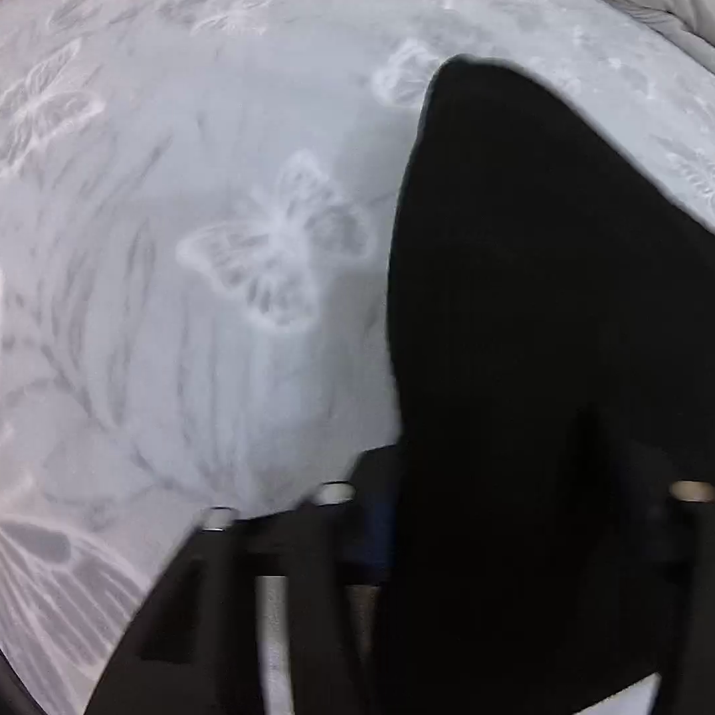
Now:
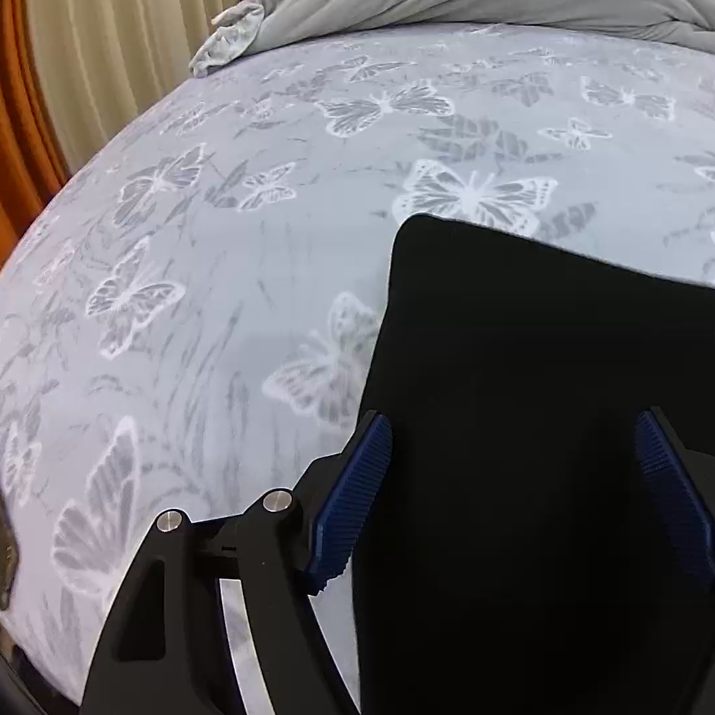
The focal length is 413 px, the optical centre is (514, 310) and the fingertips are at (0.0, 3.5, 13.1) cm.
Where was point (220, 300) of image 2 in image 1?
[145, 126]
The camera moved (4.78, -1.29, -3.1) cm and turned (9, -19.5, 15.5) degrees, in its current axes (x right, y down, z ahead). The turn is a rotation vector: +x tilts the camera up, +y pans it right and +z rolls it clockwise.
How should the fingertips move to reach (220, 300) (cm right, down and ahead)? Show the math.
Same point in image 1: (145, 126)
Lens distortion: too large to triangulate
Depth ≈ 20.2 cm
Right of the camera ≈ -17.7 cm
Down from the camera ≈ -0.6 cm
From the fingertips = (right, down, depth) - fingertips = (-17.7, -0.6, 20.2) - (0.0, 3.5, 13.1) = (-17.7, -4.1, 7.1) cm
If I closed now, would that point be between the fingertips? no
